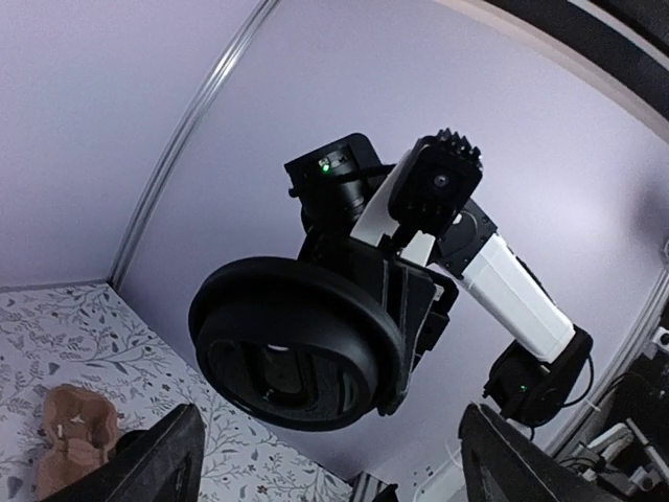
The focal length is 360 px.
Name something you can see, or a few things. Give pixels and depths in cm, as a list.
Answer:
- lid (298, 350): 11.1 cm

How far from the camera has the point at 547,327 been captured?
1.049ft

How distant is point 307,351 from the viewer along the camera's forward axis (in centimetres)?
11.1

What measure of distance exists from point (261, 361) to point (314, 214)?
0.161 metres

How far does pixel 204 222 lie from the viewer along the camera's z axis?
28.74 inches

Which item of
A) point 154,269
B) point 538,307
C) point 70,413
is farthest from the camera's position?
point 154,269

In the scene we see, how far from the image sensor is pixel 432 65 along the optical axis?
2.022ft

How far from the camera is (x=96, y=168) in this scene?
0.582 meters

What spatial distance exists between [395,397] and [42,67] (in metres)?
0.617

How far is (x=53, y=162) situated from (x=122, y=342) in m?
0.359

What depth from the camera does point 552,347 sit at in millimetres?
324

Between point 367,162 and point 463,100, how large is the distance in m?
0.448

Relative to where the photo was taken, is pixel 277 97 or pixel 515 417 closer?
pixel 515 417

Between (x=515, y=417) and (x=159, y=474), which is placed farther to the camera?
(x=515, y=417)

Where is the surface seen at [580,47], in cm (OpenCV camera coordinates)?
(148.1, -117.8, 153.3)

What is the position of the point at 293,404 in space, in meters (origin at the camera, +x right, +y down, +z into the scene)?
(-0.015, 0.063, 0.131)

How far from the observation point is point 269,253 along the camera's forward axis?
0.690m

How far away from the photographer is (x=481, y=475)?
3.03 inches
